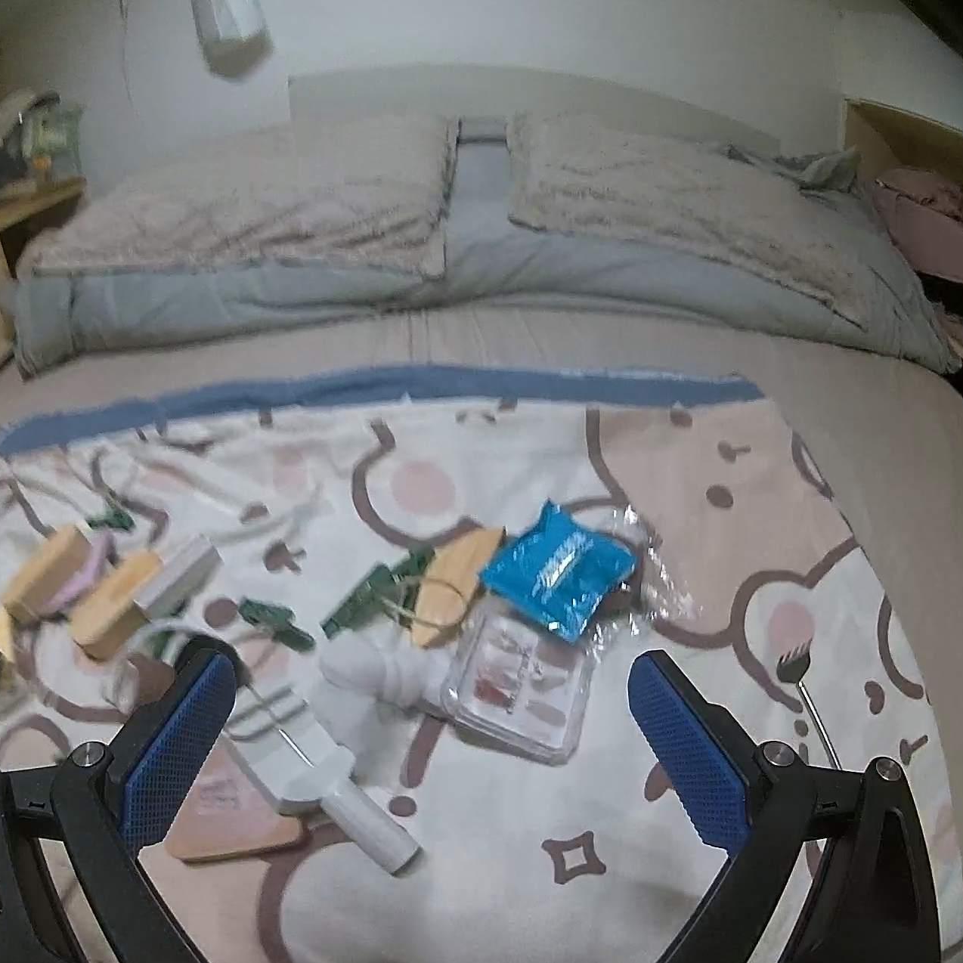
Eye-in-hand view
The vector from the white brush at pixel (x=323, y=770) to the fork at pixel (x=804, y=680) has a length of 0.28 meters.
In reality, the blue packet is 0.06 meters wide.
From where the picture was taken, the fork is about 0.21 meters away.
